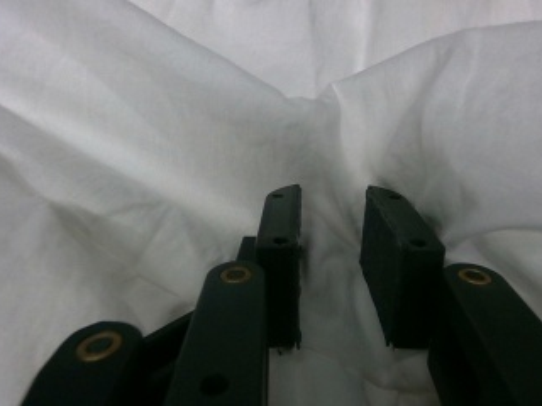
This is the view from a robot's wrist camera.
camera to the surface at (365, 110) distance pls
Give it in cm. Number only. 12.3
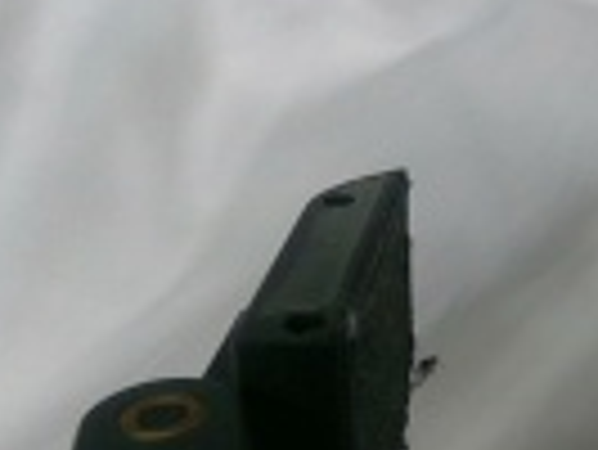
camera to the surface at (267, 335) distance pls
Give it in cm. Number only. 7.5
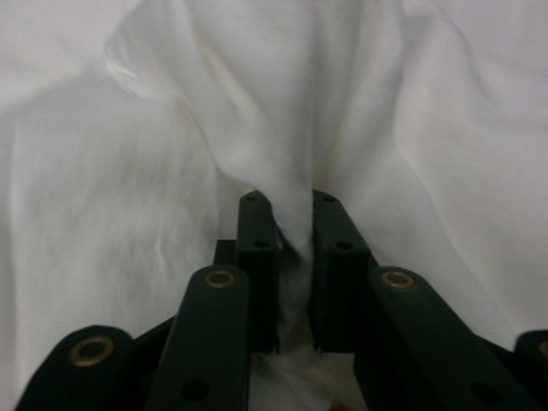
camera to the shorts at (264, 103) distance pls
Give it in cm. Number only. 15.3
